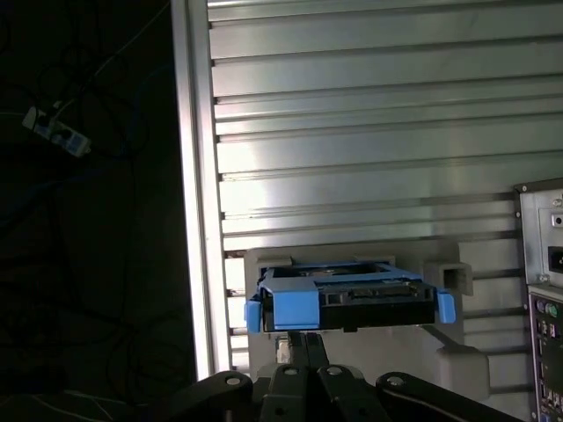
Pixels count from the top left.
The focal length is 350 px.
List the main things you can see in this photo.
Ridged metal table, blue and black part, grey holder, black gripper, power strip, computer hardware, cables
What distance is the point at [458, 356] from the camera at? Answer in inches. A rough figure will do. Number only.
8
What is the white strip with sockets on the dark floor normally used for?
Powering several electrical devices
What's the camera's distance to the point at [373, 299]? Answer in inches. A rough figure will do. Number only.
8
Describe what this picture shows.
A black gripper is over a blue and black part sitting in a grey holder on a ridged metal surface, with computer hardware at the right edge and a dark floor with cables on the left.
